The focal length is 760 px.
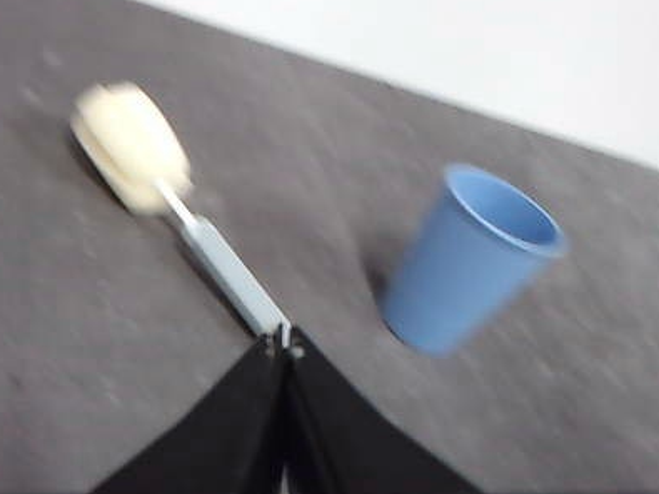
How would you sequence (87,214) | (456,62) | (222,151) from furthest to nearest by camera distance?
(456,62) → (222,151) → (87,214)

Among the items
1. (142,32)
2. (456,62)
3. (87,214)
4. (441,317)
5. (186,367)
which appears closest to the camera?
(186,367)

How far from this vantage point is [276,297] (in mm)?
477

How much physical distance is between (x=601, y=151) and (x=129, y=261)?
2.735 feet

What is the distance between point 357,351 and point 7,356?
8.29 inches

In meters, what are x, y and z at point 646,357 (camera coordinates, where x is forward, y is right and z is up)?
(0.658, 0.263, -0.091)

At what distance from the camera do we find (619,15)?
3.066 ft

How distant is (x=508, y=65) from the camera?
937mm

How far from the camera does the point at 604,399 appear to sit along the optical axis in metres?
0.573

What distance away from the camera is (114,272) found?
0.421 meters

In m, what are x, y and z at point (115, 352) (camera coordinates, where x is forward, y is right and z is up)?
(0.376, -0.107, -0.053)

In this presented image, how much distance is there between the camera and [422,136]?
2.699 feet

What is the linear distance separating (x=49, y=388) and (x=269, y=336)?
0.816 feet

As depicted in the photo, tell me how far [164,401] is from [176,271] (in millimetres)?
101

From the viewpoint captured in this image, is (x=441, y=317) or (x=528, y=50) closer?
(x=441, y=317)

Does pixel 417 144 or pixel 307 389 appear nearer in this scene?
pixel 307 389

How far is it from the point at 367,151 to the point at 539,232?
0.266m

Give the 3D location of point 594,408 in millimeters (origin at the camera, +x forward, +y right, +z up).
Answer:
(558, 186, -113)

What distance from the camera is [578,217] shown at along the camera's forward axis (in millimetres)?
848

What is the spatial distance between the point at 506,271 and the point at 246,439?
0.388 meters

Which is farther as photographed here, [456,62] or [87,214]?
[456,62]

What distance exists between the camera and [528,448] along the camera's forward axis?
1.581ft

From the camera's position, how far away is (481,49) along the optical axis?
0.908 m
